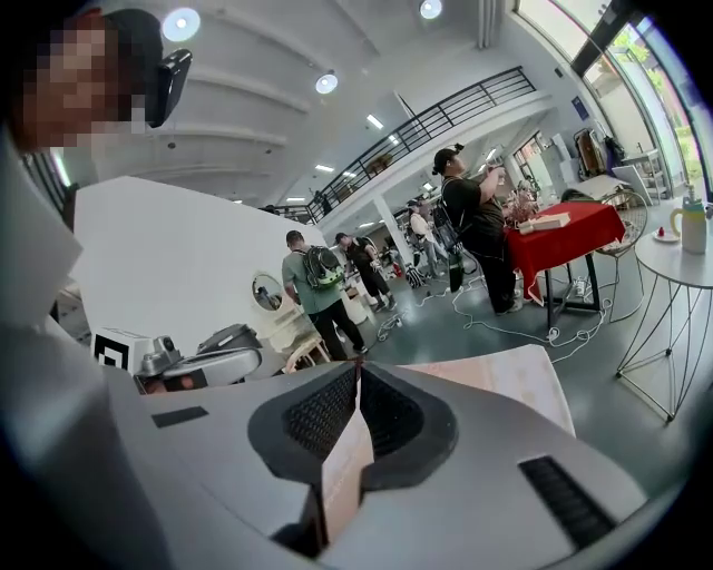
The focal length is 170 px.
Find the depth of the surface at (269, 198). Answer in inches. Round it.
Maybe 267 in.
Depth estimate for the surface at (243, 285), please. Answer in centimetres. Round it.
About 206 cm from the camera.
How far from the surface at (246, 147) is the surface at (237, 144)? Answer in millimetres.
It comes to 353 mm.
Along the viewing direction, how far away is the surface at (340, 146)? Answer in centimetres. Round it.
Roughly 554 cm.
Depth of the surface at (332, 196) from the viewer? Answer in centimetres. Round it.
Looks like 548 cm.
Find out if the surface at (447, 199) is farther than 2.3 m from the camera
nope
